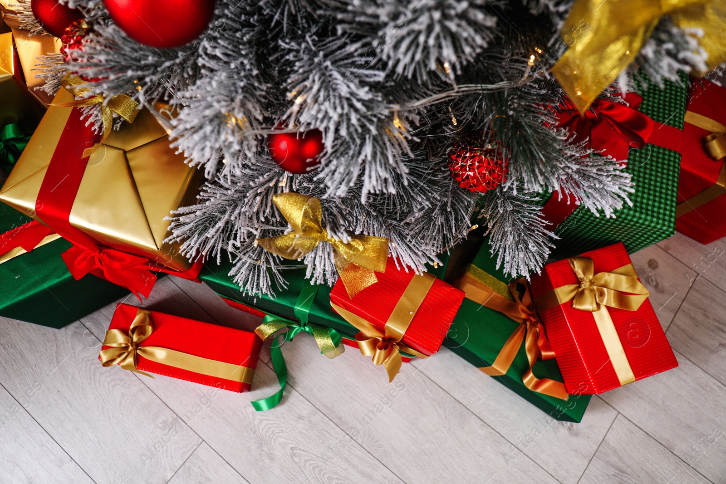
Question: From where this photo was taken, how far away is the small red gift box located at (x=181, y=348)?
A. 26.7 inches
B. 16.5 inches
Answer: A.

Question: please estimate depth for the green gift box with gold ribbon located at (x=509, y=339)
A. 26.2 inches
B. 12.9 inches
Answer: A.

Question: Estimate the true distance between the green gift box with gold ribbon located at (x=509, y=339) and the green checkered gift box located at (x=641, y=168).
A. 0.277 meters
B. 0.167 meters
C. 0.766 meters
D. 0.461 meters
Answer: A.

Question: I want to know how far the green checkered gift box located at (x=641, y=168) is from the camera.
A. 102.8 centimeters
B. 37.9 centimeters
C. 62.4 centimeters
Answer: C.

